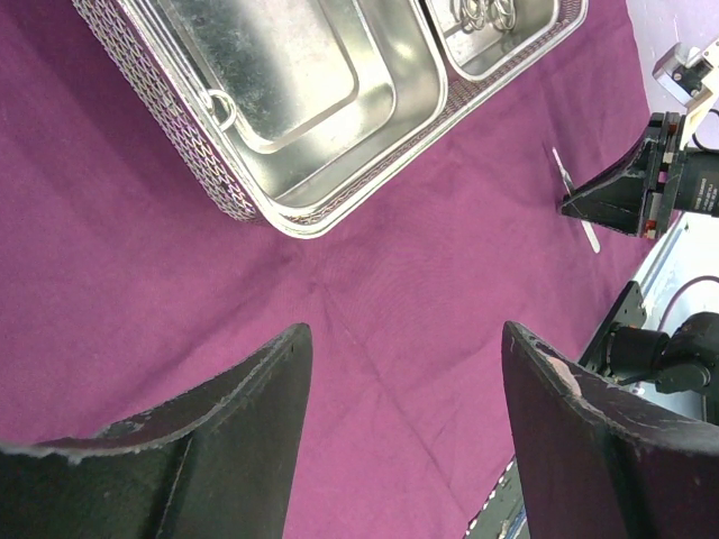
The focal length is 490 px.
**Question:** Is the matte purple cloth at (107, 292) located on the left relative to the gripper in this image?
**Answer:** Yes.

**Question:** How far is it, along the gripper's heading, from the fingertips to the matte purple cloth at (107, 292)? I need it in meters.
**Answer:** 0.064 meters forward.

